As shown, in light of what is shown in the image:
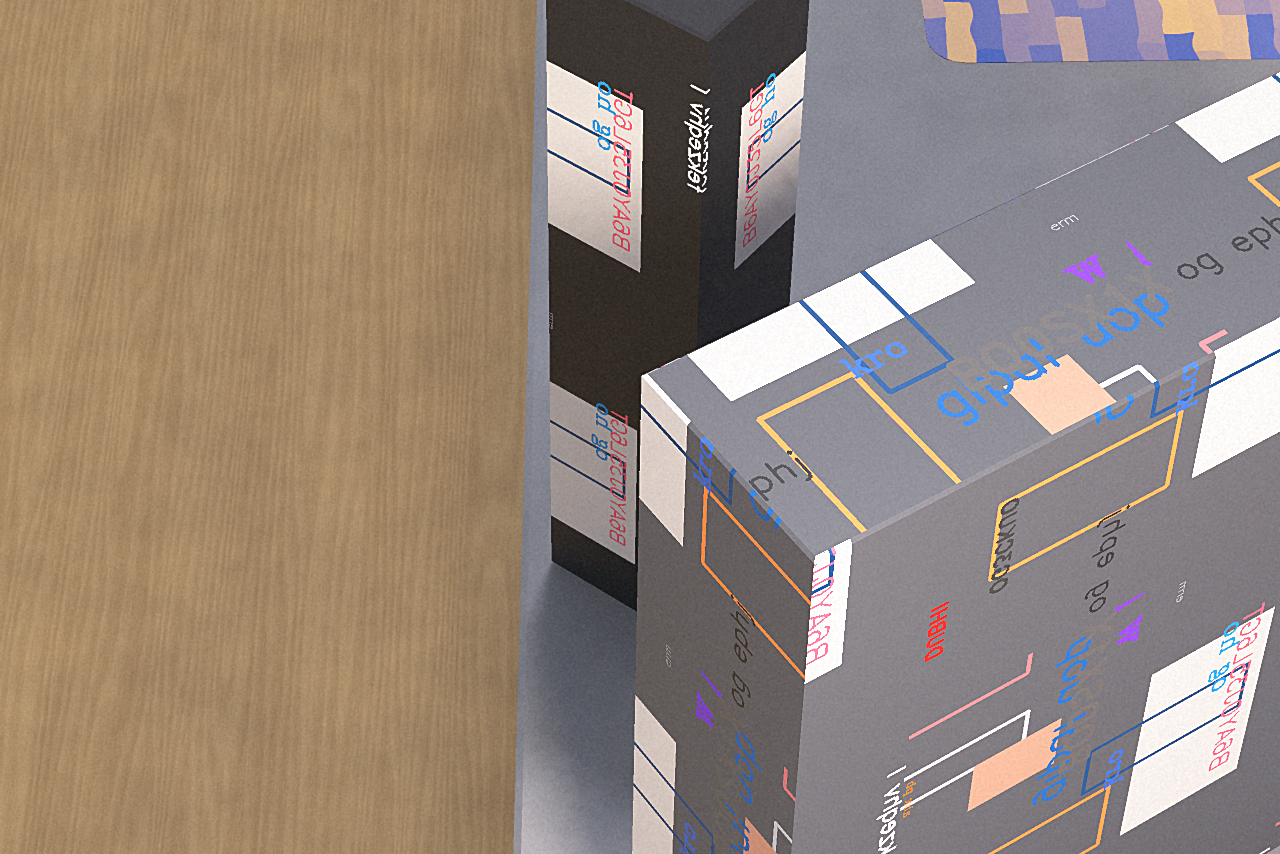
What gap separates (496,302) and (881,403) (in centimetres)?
165.1

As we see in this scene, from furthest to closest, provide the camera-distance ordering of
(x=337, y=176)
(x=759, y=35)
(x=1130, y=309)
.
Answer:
(x=337, y=176)
(x=759, y=35)
(x=1130, y=309)

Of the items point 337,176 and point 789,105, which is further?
point 337,176

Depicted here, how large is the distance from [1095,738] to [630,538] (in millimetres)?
168

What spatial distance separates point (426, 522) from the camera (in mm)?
2151

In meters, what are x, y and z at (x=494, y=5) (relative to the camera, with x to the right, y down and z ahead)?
(-0.108, -0.314, 2.499)

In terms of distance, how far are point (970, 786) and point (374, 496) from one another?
1474 millimetres

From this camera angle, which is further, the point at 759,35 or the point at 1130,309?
the point at 759,35

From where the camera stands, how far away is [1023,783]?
28.59 inches

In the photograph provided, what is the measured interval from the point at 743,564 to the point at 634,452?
0.192 metres

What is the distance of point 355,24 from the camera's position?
2482 mm

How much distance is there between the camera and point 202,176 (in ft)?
7.770

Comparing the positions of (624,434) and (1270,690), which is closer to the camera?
(1270,690)

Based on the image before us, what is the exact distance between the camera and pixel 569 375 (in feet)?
2.731

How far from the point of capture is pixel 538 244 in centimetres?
97.3

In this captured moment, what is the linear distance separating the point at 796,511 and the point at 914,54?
1.413 ft

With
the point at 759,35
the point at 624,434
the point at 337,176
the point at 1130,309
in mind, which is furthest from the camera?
the point at 337,176

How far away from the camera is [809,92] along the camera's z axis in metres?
1.020

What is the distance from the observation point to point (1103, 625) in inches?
27.58

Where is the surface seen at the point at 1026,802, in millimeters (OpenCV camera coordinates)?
(85, 82, 733)

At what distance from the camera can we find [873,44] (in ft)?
3.397

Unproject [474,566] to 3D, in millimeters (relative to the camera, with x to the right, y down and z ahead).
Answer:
(-105, 89, 2127)

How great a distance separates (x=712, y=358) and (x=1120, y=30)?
0.426 metres
